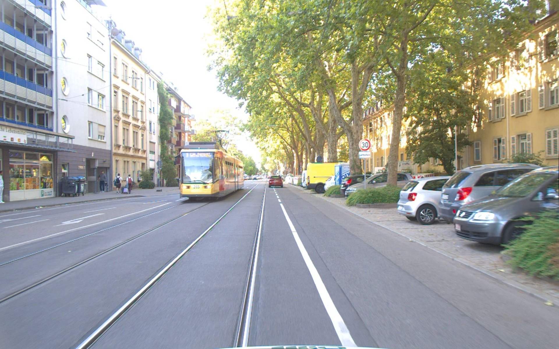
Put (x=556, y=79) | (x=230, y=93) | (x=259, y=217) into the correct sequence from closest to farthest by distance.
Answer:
1. (x=259, y=217)
2. (x=556, y=79)
3. (x=230, y=93)

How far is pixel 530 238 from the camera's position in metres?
7.76

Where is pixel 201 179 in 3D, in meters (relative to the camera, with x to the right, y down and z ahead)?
(-4.78, 0.45, 27.27)

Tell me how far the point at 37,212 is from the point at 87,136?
18.7m

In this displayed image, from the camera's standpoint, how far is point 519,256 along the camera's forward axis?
7734 millimetres

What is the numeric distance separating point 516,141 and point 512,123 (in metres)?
1.40

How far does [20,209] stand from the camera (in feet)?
78.9

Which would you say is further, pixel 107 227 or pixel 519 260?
pixel 107 227

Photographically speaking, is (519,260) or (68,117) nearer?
(519,260)

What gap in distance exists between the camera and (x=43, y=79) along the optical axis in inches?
1429

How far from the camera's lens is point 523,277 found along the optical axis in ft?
24.0

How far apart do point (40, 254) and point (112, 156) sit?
38.9 meters

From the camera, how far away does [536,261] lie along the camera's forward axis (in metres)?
7.22

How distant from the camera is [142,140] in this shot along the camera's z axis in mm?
58605

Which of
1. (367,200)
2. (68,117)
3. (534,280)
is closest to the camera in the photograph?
(534,280)

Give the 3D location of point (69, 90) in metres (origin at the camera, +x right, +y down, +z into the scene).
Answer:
(-16.64, -6.00, 36.43)

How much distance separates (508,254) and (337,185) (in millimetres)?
24737

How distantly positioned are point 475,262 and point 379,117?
6559cm

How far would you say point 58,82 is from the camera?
113 ft

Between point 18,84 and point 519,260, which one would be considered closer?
point 519,260

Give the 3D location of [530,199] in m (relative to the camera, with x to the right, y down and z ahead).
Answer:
(4.92, 0.52, 9.39)

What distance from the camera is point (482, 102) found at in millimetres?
38630

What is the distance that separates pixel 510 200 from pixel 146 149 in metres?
54.7
